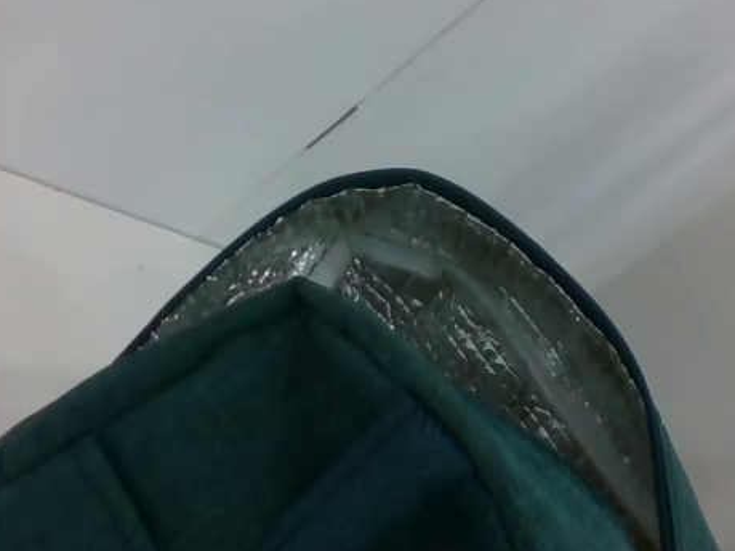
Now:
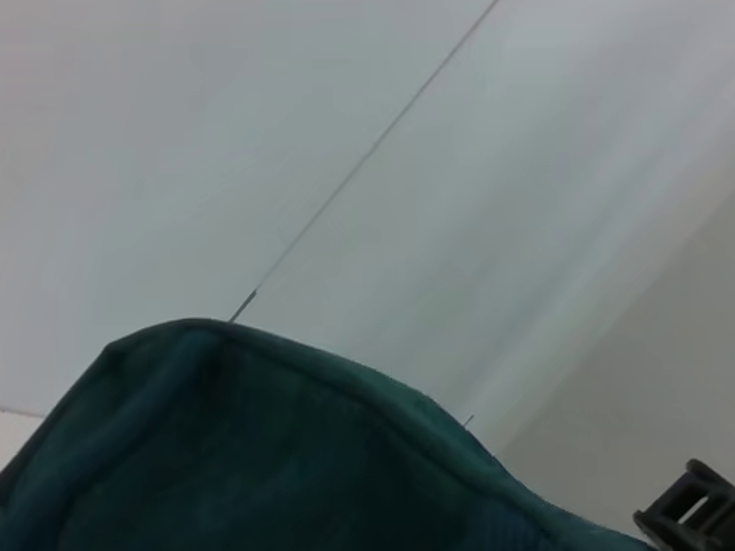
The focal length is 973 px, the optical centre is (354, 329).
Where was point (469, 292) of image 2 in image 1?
[578, 151]
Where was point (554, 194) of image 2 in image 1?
[704, 58]
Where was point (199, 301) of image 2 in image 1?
[287, 108]
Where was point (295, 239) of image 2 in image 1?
[411, 55]
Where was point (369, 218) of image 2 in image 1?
[498, 47]
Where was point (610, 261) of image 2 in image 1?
[732, 145]
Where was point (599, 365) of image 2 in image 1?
[681, 252]
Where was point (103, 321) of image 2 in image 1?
[175, 110]
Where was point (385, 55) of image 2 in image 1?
out of view
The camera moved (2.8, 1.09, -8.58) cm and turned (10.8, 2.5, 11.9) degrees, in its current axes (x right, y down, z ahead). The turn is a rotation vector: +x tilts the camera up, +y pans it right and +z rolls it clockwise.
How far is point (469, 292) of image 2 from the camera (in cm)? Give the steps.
Match in image 1: (578, 151)
Lens distortion: small
Corrected for the turn = (578, 151) rotated by (-10.8, -2.5, -11.9) degrees = (508, 299)
Parallax in x = 508 − 469 = 39 px
Pixels from centre = 508 − 354 = 154 px
Depth = (focal length × move right − pixels from centre × move ahead) ÷ parallax = (973 × 2.8 − 154 × (-8.58)) ÷ 39 = (2724.4 − (-1321.32)) ÷ 39 = 4045.72 ÷ 39 = 103.7 cm
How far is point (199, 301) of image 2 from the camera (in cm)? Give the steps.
Match in image 1: (287, 108)
Lens distortion: small
Corrected for the turn = (287, 108) rotated by (-10.8, -2.5, -11.9) degrees = (222, 316)
Parallax in x = 222 − 199 = 23 px
Pixels from centre = 222 − 354 = -132 px
Depth = (focal length × move right − pixels from centre × move ahead) ÷ parallax = (973 × 2.8 − (-132) × (-8.58)) ÷ 23 = (2724.4 − 1132.56) ÷ 23 = 1591.84 ÷ 23 = 69.2 cm
